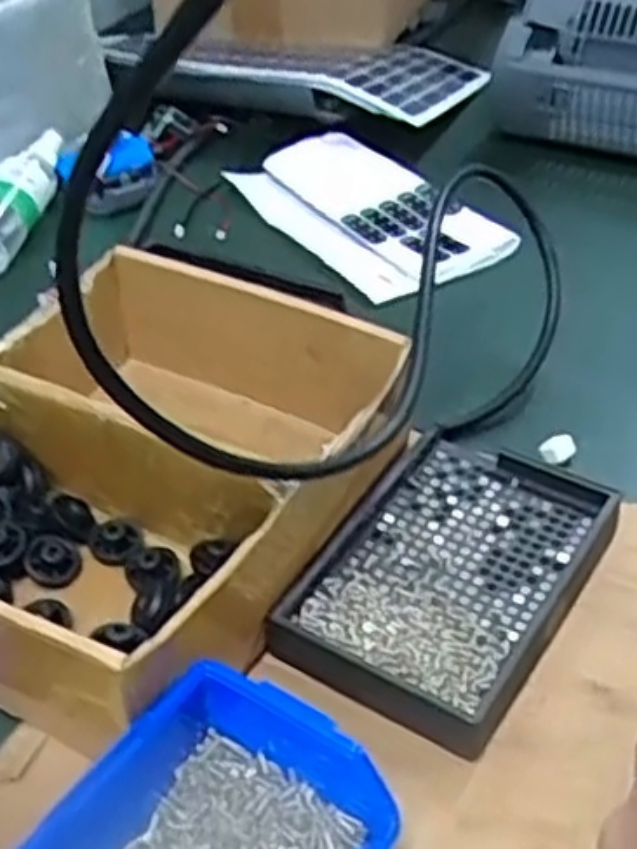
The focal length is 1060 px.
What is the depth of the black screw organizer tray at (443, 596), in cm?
43.8
